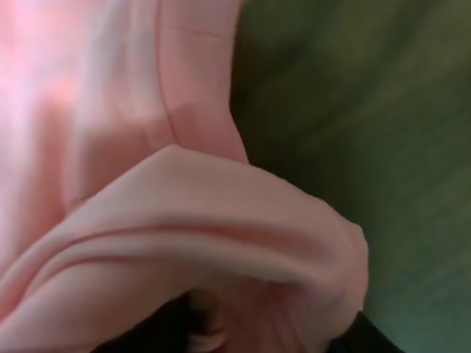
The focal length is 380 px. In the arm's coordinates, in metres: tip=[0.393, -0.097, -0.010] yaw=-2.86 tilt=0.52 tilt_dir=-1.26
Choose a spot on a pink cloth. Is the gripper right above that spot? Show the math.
Pink cloth: at (76, 204)
Going straight down, the gripper lands at: (241, 300)
Error right in the image ≈ -0.042 m
Error up in the image ≈ 0.024 m
Image right, in the arm's axes = (cos(yaw), sin(yaw)) = (cos(-2.86), sin(-2.86)) = (-0.961, -0.278)
Image up, in the arm's axes = (-sin(yaw), cos(yaw)) = (0.278, -0.961)
Move = error right × image right + error up × image up = -0.042 × (-0.961, -0.278) + 0.024 × (0.278, -0.961) = (0.047, -0.011) m
Target = tip + move = (0.393, -0.097) + (0.047, -0.011) = (0.440, -0.108) m
Length of the move = √(0.047² + (-0.011)²) = 0.048 m
Lined up (within 0.02 m)? 0.048 ≥ 0.02, so no
